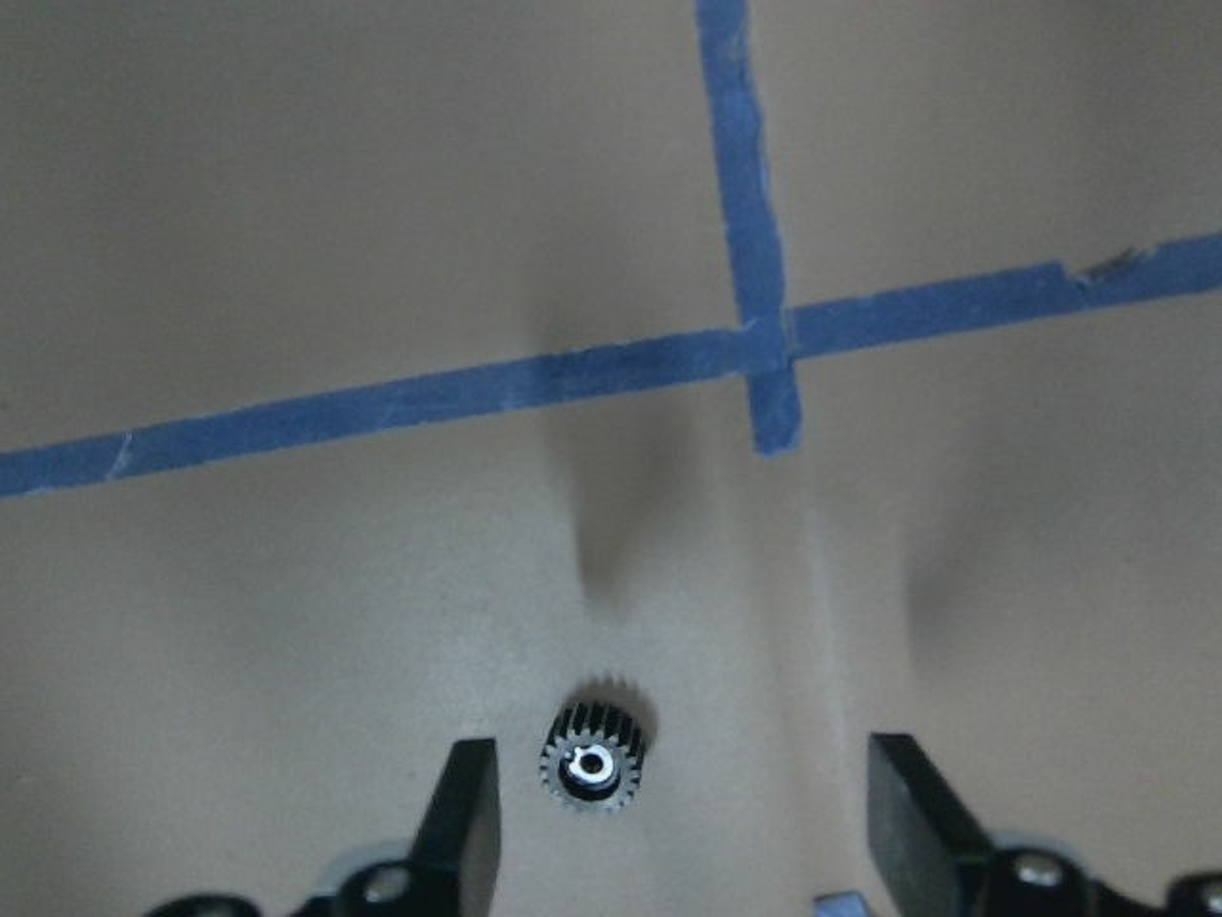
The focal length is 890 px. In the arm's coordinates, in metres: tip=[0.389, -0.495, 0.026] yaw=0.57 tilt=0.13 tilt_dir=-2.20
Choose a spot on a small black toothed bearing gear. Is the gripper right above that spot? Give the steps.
Small black toothed bearing gear: pixel (592, 759)
Spot straight below the gripper: (687, 703)
Gap right in the image ≈ -0.020 m
Gap up in the image ≈ -0.011 m
Image right, in the arm's axes = (cos(yaw), sin(yaw)) = (cos(0.57), sin(0.57)) = (0.842, 0.540)
Image up, in the arm's axes = (-sin(yaw), cos(yaw)) = (-0.540, 0.842)
Move = gap right × image right + gap up × image up = -0.020 × (0.842, 0.540) + (-0.011) × (-0.540, 0.842) = (-0.011, -0.020) m
New position = tip + move = (0.389, -0.495) + (-0.011, -0.020) = (0.378, -0.515) m
Length of the move = √((-0.011)² + (-0.020)²) = 0.023 m
Lined up (within 0.02 m)? 0.023 ≥ 0.02, so no
